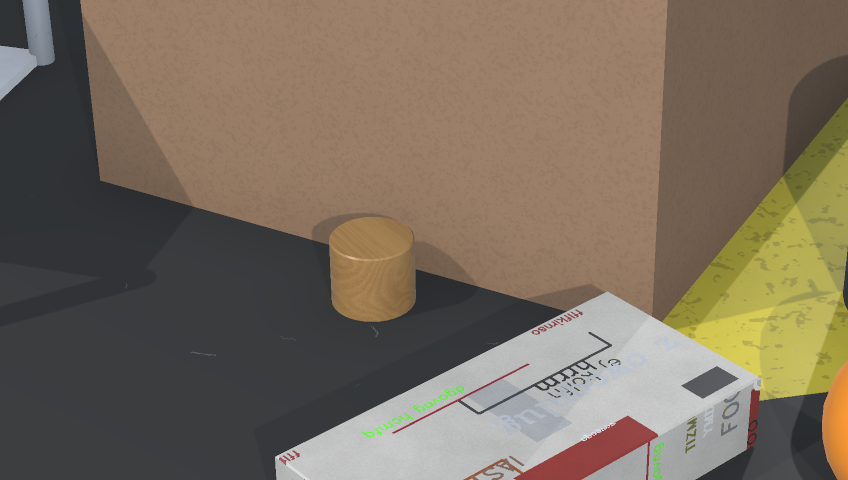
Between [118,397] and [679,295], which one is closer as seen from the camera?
[118,397]

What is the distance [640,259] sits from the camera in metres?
0.887

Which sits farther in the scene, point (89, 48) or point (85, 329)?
point (89, 48)

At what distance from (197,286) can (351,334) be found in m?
0.083

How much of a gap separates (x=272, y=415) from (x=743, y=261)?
0.242 metres

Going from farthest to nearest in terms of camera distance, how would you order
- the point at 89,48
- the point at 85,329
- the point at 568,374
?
the point at 89,48 → the point at 85,329 → the point at 568,374

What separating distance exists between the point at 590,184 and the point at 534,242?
0.045 metres

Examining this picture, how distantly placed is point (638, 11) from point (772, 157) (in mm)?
196

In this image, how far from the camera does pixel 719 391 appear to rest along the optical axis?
80.8cm

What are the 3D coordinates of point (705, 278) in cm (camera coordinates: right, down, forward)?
(12.9, 1.8, 94.3)

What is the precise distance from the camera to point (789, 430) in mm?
842

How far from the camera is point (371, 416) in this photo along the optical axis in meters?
0.797

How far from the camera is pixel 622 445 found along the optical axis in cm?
77.8

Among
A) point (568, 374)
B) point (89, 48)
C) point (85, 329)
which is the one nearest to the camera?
point (568, 374)

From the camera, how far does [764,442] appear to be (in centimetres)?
83.5

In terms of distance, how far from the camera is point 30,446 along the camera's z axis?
33.09 inches

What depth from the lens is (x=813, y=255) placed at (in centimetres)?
95.9

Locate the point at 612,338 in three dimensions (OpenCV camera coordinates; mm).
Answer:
(77, 40, 841)

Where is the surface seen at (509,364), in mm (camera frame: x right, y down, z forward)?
(34, 50, 826)

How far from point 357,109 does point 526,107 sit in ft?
0.287

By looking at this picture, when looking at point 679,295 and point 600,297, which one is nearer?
point 600,297

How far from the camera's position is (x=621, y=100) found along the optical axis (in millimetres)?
854

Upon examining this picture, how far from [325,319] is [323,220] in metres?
0.067
